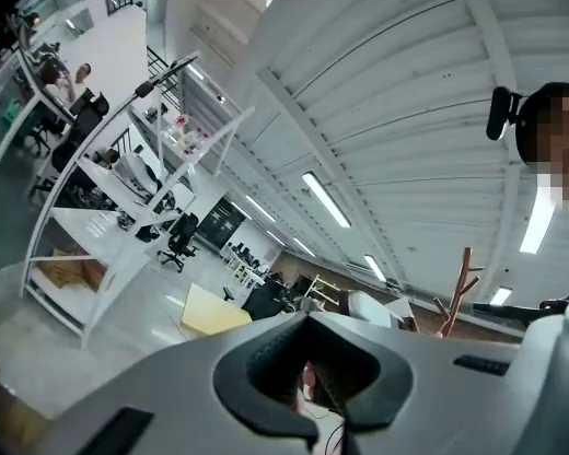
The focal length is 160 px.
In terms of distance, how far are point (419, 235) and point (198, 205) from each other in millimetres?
5148

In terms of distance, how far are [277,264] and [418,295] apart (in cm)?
415.4

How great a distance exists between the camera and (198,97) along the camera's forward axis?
1.018 metres

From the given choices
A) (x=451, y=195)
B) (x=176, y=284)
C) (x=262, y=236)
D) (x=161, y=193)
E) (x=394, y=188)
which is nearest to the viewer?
(x=161, y=193)

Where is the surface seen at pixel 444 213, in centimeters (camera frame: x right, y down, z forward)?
(202.4, -20.5, 155.1)

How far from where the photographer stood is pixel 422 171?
1.404 m

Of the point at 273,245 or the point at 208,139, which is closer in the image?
the point at 208,139

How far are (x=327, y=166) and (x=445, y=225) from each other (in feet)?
6.134

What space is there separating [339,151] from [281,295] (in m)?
1.940

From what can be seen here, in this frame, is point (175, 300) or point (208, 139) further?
point (175, 300)

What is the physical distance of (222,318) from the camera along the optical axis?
1.120 meters

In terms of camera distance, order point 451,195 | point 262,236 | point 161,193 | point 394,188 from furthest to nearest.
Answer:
point 262,236 > point 394,188 > point 451,195 > point 161,193

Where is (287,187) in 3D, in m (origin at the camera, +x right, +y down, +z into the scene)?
(0.055, -0.939, 3.861)

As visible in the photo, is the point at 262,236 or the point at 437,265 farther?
the point at 262,236

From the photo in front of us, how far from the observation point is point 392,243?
2.930m

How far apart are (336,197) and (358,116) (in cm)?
156.3

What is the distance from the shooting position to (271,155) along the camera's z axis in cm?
314.1

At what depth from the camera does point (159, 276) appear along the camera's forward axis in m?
2.449

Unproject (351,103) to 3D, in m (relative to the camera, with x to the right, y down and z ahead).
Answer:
(0.637, -1.267, 1.373)

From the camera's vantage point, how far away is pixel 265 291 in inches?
66.18

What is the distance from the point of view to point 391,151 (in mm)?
1509

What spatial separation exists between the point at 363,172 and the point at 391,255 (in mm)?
2169

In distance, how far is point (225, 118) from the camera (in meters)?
1.057
